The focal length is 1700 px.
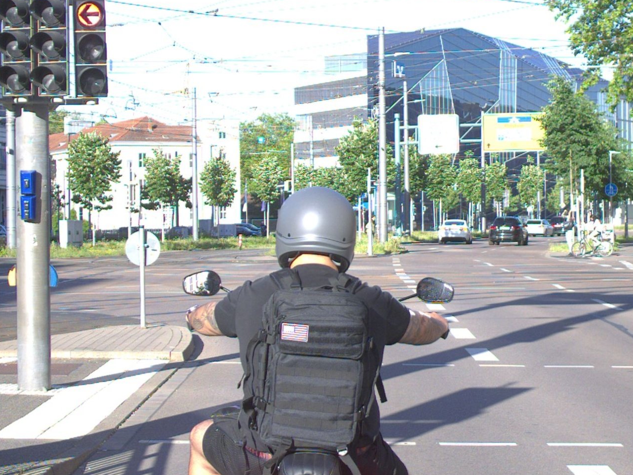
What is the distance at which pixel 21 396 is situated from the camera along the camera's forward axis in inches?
540

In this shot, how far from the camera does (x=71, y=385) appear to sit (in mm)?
14765

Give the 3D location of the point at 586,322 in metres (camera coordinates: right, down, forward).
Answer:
(3.75, 1.17, 23.50)

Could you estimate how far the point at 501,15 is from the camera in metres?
34.6

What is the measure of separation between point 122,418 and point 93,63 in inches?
120

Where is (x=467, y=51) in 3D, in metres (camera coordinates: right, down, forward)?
(3.84, -4.71, 43.24)

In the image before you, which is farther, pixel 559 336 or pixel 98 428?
pixel 559 336

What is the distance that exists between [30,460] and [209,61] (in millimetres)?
34732

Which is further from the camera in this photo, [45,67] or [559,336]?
[559,336]

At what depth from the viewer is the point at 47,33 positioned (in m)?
13.9

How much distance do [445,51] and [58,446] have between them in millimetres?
33208

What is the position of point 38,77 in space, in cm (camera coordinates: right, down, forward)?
(-224, -128, 1376)

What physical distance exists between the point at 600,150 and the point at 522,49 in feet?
105

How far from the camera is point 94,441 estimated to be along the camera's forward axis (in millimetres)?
11287

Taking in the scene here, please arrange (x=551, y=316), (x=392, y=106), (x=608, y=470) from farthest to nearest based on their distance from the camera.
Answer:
(x=392, y=106)
(x=551, y=316)
(x=608, y=470)

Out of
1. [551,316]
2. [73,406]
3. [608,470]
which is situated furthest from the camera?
[551,316]

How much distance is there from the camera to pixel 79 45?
1371 centimetres

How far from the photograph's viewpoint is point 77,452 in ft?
34.6

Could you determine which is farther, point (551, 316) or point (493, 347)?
point (551, 316)

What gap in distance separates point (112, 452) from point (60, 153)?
155 inches

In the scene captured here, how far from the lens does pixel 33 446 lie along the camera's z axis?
10.9 meters

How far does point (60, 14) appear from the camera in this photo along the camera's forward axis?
13.7 meters

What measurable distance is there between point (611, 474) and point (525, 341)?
10123 millimetres
